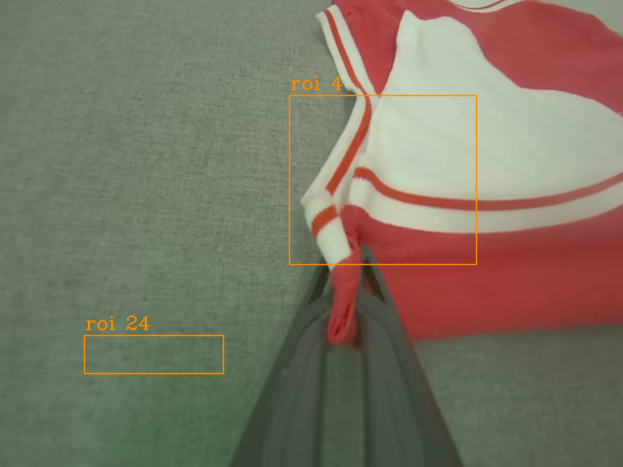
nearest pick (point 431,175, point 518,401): point 518,401
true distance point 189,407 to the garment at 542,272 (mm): 133
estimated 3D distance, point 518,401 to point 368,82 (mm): 150
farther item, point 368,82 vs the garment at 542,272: point 368,82
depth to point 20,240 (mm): 111
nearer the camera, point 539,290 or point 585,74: point 539,290
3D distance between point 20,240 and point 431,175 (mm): 152
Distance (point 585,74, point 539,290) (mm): 153
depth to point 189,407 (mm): 93
